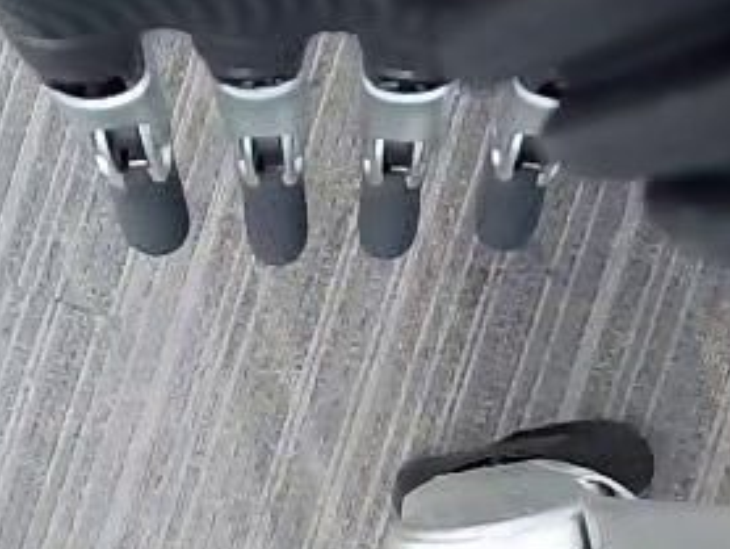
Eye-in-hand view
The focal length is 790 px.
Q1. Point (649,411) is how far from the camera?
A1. 56.4 centimetres

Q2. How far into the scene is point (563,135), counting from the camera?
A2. 9.0 centimetres

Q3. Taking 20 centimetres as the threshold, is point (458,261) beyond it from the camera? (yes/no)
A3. yes

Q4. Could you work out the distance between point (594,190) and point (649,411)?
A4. 16.2 centimetres

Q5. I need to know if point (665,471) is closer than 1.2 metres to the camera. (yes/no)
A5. yes

